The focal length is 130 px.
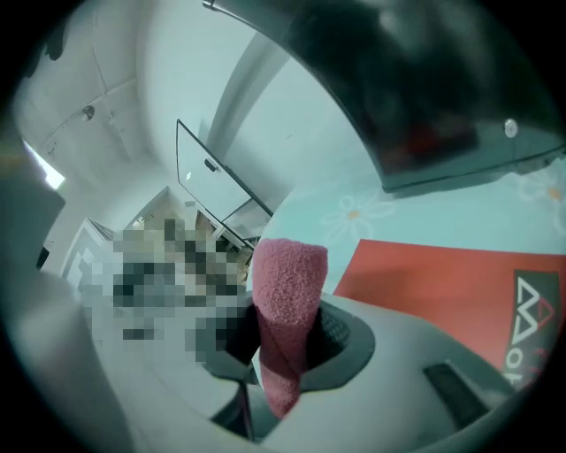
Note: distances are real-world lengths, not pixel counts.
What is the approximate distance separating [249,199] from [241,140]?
49.4 centimetres

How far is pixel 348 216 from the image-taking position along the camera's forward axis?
253mm

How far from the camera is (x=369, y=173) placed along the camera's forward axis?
0.959 feet

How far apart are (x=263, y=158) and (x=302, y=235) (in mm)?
905

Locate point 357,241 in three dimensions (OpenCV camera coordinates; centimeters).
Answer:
(11.8, 2.8, 19.5)

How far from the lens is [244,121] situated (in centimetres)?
80.3

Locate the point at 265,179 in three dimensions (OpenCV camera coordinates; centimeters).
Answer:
(-16.2, -41.1, 117.2)

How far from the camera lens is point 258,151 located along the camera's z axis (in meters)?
0.968

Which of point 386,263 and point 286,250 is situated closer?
point 286,250

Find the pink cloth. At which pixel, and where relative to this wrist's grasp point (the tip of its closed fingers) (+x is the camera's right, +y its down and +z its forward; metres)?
(289, 274), offset (0.010, -0.025, -0.036)

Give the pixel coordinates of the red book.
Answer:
(432, 278)

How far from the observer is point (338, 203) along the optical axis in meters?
0.307

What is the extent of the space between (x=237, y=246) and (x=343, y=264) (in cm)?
291.8

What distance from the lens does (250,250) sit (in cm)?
253.4

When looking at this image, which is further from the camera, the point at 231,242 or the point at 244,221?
the point at 231,242

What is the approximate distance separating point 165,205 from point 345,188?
3.650 m

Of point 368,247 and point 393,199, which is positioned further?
point 393,199

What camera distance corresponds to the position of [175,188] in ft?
6.782

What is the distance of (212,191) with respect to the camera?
1.235 meters
